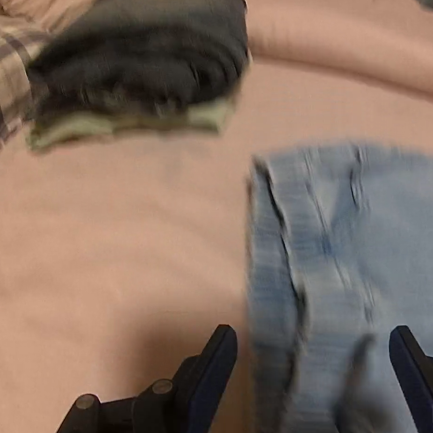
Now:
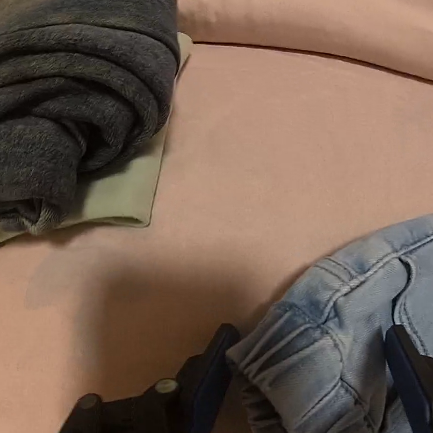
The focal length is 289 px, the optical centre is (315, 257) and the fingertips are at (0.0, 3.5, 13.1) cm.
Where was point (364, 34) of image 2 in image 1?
[365, 57]
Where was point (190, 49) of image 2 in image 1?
[250, 59]
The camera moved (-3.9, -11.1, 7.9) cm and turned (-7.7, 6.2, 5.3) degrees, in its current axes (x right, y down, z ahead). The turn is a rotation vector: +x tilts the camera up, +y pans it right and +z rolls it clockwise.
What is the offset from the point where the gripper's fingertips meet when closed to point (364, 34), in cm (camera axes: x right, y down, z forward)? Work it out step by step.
Same point in image 1: (365, 57)
Lens distortion: too large to triangulate
Depth by eye ≈ 20.4 cm
Right of the camera ≈ 4.5 cm
Down from the camera ≈ -20.4 cm
Offset = (right, down, depth) - fingertips = (4.5, -20.4, 20.4) - (0.0, 3.5, 13.1) = (4.5, -23.9, 7.3) cm
If I closed now, would that point be between the fingertips? no
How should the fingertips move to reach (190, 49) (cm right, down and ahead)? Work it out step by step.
Same point in image 1: (250, 59)
Lens distortion: too large to triangulate
Depth by eye ≈ 16.5 cm
Right of the camera ≈ -9.7 cm
Down from the camera ≈ -16.1 cm
Offset = (right, down, depth) - fingertips = (-9.7, -16.1, 16.5) - (0.0, 3.5, 13.1) = (-9.7, -19.6, 3.4) cm
If I closed now, would that point be between the fingertips? no
